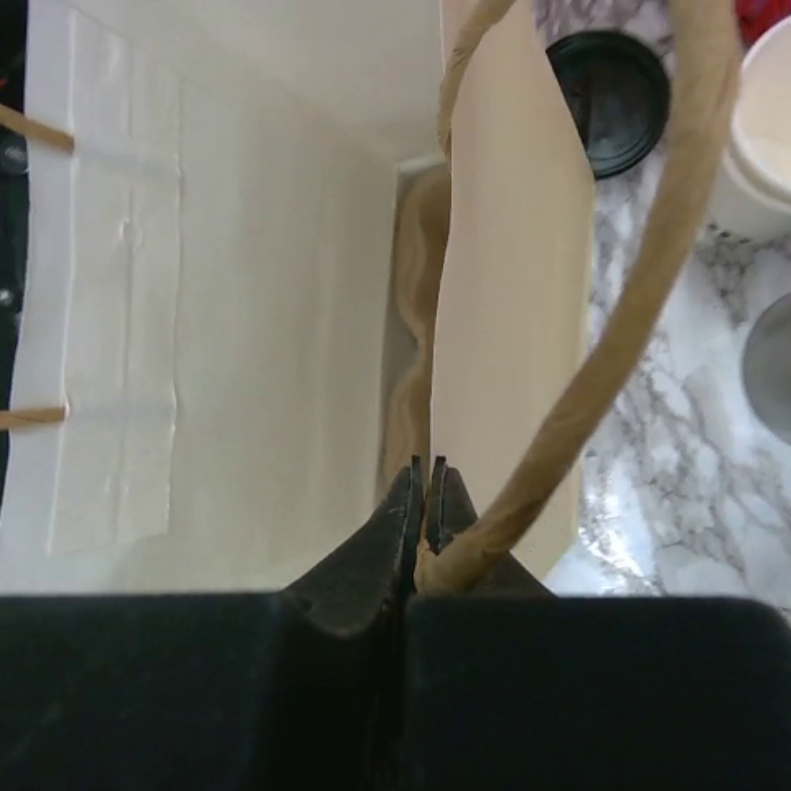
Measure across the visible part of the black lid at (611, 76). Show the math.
Real size ≈ 8.4 cm
Endpoints: (594, 32), (643, 157)
Size in pixels = sqrt((643 - 594)^2 + (157 - 32)^2) = 134 px
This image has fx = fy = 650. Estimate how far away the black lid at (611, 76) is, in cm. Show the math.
Distance from the camera = focal length * real size / size in pixels = 650 * 8.4 / 134 = 40.7 cm
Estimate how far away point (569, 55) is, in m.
0.402
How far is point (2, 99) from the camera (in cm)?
45.9
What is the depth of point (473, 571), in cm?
8.6
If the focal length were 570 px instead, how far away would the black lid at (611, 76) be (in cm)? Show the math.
Distance from the camera = focal length * real size / size in pixels = 570 * 8.4 / 134 = 35.7 cm
